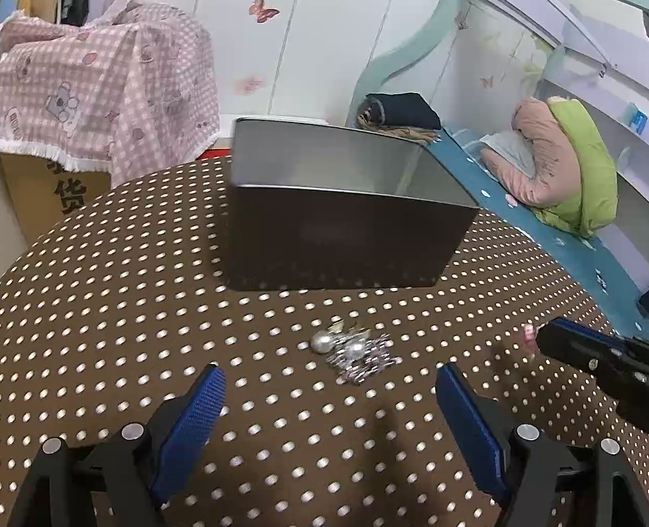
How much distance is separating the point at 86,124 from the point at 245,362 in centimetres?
63.8

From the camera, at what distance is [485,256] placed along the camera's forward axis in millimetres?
263

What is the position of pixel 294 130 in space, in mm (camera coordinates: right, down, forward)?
(-21, -93, 210)

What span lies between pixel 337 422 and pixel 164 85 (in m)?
0.807

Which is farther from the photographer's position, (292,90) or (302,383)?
(292,90)

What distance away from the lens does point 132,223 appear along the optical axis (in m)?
0.200

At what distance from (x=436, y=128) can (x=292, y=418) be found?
1.447 metres

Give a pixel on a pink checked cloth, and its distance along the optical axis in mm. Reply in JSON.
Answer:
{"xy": [102, 94], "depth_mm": 446}

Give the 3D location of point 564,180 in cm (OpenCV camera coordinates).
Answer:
(100.2, -36.8, 102.6)

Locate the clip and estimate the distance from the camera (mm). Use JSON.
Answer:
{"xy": [528, 333], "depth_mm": 153}

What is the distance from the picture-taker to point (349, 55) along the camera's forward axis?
122.7 centimetres

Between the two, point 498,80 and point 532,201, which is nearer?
point 532,201

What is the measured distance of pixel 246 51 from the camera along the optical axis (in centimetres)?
110.2

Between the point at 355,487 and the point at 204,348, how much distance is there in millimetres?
97

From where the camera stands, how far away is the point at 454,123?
5.285ft

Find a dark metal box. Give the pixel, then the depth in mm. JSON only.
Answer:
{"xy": [348, 238], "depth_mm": 167}

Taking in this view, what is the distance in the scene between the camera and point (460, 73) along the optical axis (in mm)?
1377

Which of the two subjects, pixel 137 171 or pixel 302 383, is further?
pixel 137 171

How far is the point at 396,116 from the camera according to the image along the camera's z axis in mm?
1229

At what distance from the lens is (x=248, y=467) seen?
10.9 centimetres
